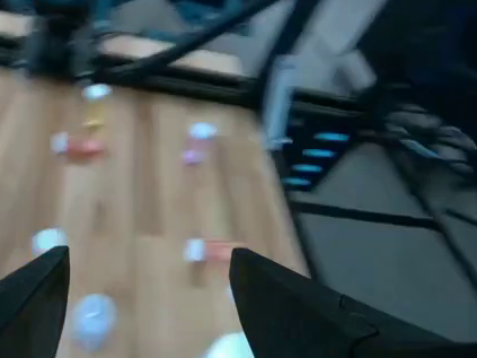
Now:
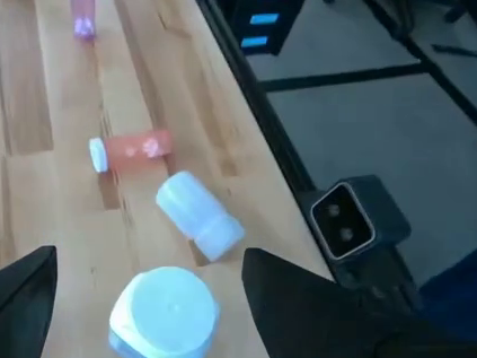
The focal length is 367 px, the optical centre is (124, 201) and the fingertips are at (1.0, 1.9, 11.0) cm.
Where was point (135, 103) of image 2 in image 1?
[220, 218]
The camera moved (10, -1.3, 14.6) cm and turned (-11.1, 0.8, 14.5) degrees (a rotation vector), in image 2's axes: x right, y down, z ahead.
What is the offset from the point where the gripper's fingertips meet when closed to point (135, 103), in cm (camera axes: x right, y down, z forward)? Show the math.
Same point in image 1: (220, 218)
Lens distortion: small
Without the rotation = (220, 218) rotated by (11.1, -0.8, -14.5) degrees = (208, 123)
Disparity in x = 208 - 135 = 73 px
Pixels from centre = 208 - 124 = 84 px
Depth = (focal length * move right - pixels from centre * move ahead) / disparity = (367 * 10 - 84 * 14.6) / 73 = (3670 - 1226.4) / 73 = 2443.6 / 73 = 33.5 cm
Right of the camera = (x - centre x) * depth / focal length = (135 - 124) * 33.5 / 367 = 1.0 cm
Down from the camera = (y - centre y) * depth / focal length = (103 - 201) * 33.5 / 367 = -8.9 cm
Offset = (right, down, depth) - fingertips = (1.0, -8.9, 33.5) - (1.0, 1.9, 11.0) = (0.0, -10.8, 22.5) cm
Between the fingers? no
